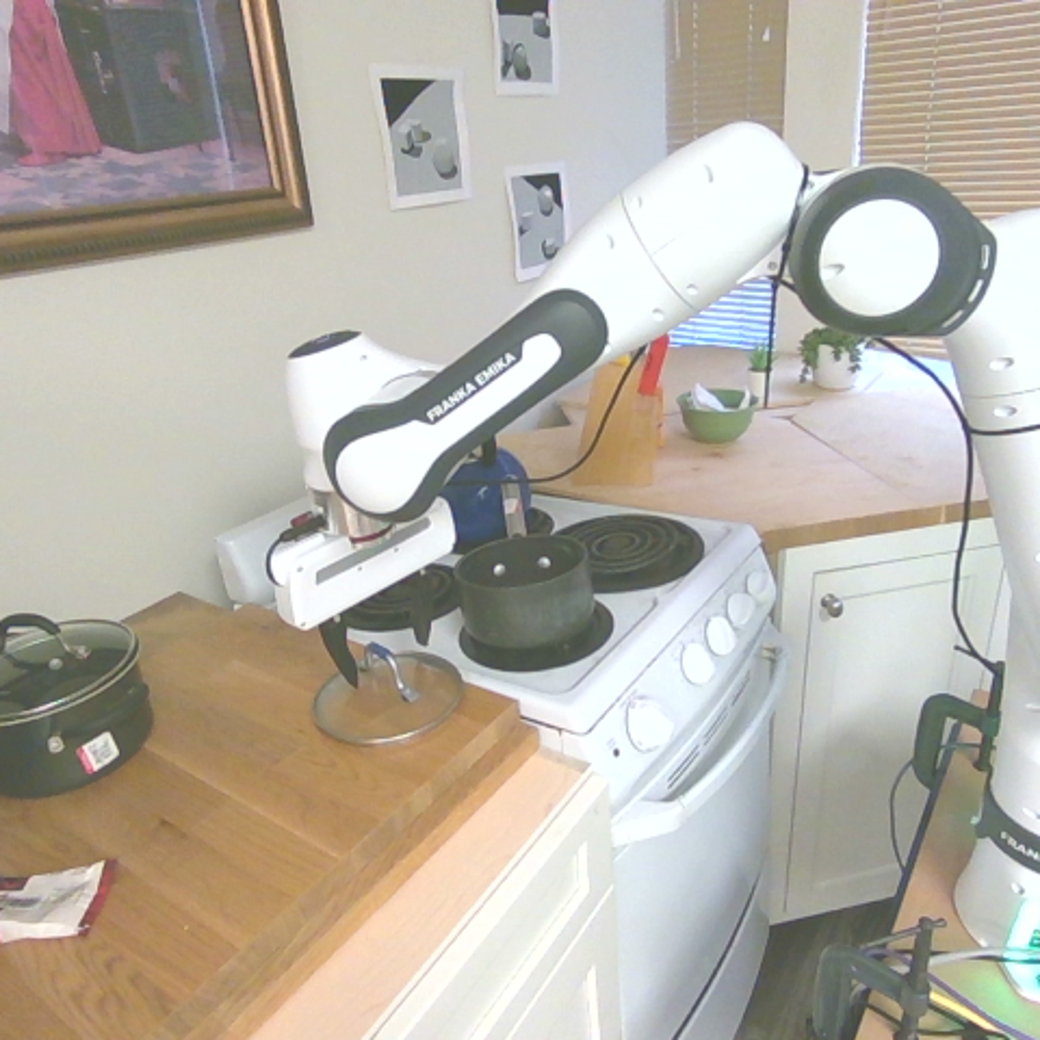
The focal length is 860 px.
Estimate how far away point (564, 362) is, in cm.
62.4
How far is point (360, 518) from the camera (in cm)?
80.1
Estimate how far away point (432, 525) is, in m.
0.894
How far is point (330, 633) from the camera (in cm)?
85.3
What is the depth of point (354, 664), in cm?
87.6
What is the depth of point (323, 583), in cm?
81.5
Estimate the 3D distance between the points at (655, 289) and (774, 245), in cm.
8.8
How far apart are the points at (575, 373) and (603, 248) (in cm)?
9.2
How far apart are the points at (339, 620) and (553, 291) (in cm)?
40.4
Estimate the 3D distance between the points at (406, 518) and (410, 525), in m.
0.181
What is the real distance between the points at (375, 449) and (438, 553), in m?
0.266
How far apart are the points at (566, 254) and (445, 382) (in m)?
0.131
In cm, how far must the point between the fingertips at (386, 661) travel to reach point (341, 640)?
8.1
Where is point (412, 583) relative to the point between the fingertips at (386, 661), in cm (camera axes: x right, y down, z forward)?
3.0, -8.5, -1.7
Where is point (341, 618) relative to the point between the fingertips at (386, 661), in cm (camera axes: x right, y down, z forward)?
-3.2, -5.5, -7.3
